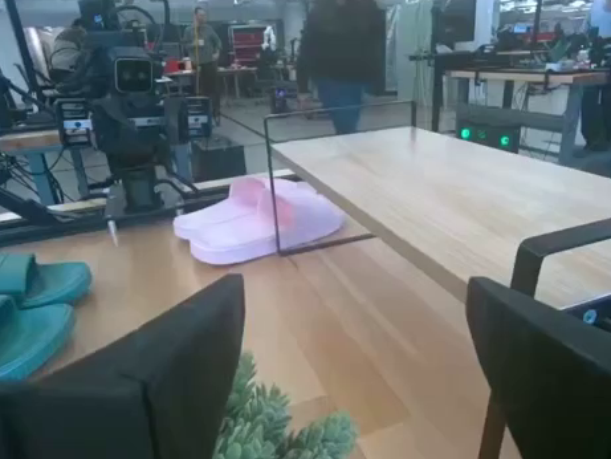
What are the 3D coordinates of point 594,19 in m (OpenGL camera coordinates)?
(2.473, 1.796, -3.588)

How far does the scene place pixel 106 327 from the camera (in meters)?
0.455

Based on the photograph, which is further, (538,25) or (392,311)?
(538,25)

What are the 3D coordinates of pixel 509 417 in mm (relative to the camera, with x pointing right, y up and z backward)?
(41, -38, -85)

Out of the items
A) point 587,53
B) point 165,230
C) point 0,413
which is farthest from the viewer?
point 587,53

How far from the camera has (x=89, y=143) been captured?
0.527 metres

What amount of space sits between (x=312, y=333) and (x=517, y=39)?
431.1 cm

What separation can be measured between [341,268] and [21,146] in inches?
70.33

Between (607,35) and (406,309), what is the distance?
4330mm

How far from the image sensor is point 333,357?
1.282 ft

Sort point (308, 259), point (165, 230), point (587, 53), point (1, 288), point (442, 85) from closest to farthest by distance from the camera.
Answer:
point (1, 288), point (308, 259), point (165, 230), point (587, 53), point (442, 85)

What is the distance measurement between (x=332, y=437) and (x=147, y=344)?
132mm

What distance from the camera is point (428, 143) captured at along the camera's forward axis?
505 millimetres

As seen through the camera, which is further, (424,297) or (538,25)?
(538,25)

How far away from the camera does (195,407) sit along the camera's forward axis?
3.11 inches

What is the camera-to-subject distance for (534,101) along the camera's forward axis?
361.1 cm

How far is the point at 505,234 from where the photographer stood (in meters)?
0.254

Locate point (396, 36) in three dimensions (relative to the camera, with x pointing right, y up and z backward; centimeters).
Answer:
(97.5, 205.1, -454.8)

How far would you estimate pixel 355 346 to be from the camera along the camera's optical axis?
40.2 centimetres

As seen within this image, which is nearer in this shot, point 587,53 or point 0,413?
point 0,413

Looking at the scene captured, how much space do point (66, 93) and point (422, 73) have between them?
4.495 meters

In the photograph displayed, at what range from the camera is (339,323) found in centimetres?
43.8

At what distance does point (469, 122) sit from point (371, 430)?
3845mm
